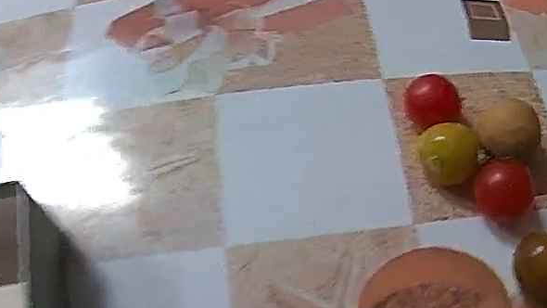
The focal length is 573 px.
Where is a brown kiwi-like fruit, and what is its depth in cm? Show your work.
Pixel: (508, 127)
Edge pixels: (494, 101), (522, 157)
Apparent size = √((522 − 494)² + (157 − 101)²) = 63 px
True size ≈ 2.3 cm
Depth = focal length × true size / apparent size = 573 × 2.3 / 63 = 20.9 cm
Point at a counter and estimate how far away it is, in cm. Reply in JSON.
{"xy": [157, 123], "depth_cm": 21.1}
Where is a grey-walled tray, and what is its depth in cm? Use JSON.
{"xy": [46, 272], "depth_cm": 16.6}
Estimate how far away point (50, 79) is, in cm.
21.6
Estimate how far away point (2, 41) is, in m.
0.22
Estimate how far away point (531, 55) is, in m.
0.24
